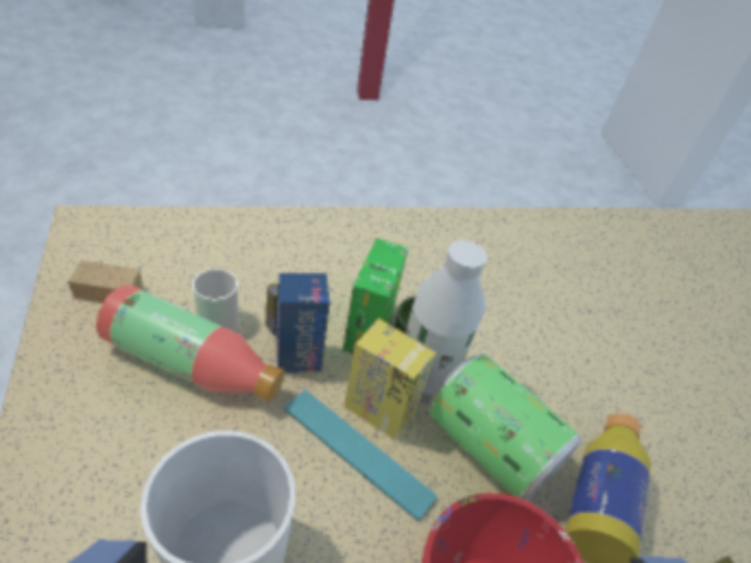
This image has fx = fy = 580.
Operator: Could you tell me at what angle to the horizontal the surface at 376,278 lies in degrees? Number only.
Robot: 1
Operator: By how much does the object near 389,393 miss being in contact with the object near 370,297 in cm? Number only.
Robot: 2.8
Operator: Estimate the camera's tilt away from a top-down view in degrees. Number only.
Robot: 46
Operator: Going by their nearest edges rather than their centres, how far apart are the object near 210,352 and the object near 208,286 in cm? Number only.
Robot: 0.7
